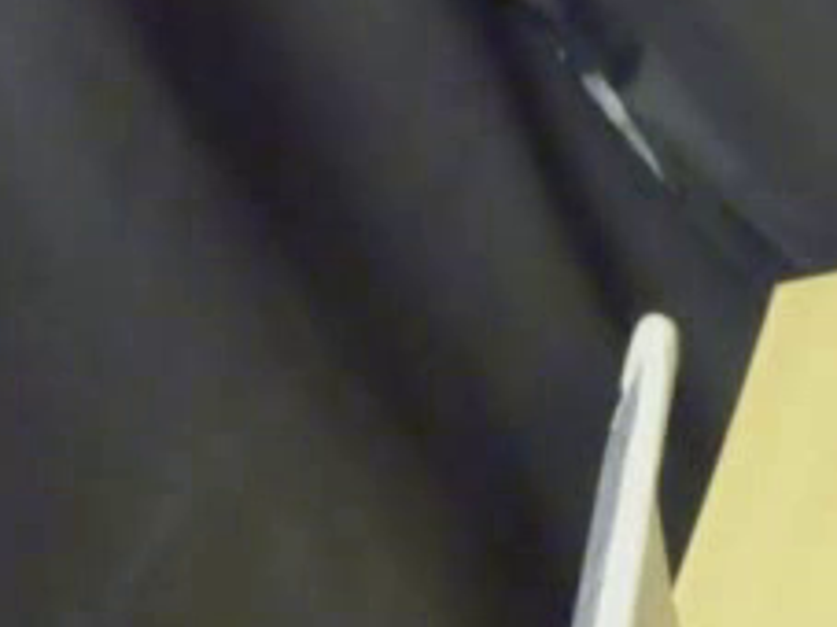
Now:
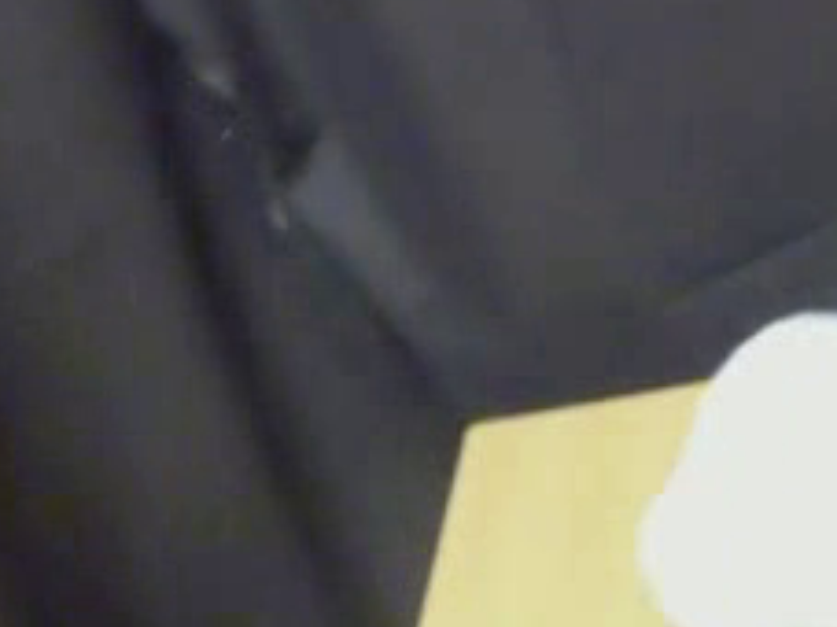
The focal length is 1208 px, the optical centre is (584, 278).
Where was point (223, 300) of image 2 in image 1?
[578, 196]
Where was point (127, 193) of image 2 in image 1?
[487, 123]
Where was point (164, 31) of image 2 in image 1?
out of view
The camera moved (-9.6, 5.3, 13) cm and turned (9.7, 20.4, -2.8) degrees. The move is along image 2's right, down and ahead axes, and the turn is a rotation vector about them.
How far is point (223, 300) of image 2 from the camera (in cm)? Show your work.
Match in image 1: (578, 196)
Lens distortion: too large to triangulate
Estimated depth ≈ 67.0 cm
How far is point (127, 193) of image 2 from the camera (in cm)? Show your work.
Match in image 1: (487, 123)
Lens distortion: too large to triangulate
Estimated depth ≈ 59.3 cm
